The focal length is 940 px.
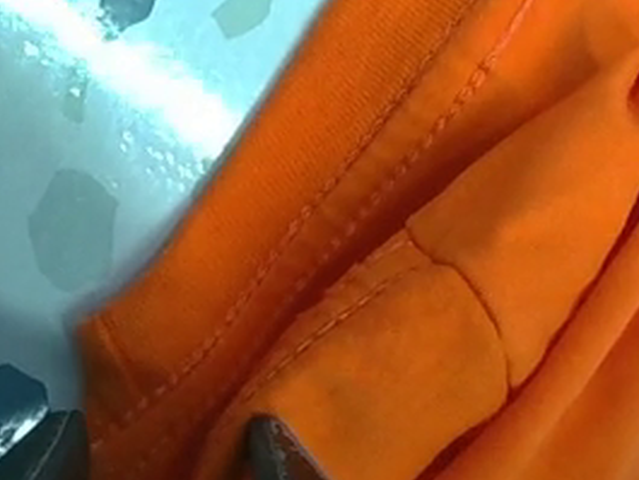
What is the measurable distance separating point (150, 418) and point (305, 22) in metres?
0.071

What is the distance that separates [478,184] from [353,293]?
0.089 feet

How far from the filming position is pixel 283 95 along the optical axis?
0.160 metres

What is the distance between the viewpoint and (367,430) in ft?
0.485

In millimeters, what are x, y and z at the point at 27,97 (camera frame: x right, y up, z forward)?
(-45, 22, 140)

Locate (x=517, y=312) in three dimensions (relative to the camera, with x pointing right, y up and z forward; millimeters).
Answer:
(31, -12, 152)

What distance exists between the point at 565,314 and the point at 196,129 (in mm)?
68

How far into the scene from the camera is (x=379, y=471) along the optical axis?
153 mm

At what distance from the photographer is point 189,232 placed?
0.157 meters

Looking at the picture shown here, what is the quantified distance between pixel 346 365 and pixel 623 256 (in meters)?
0.053

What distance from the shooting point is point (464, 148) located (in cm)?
16.6

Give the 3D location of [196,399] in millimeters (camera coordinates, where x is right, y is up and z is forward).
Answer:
(-21, -26, 154)

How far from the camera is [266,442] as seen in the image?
12.8 centimetres

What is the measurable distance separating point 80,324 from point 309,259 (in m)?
0.040

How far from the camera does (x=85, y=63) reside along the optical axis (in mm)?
144

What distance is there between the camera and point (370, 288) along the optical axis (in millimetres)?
149

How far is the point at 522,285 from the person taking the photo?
0.152 metres

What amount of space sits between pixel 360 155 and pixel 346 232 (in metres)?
0.013
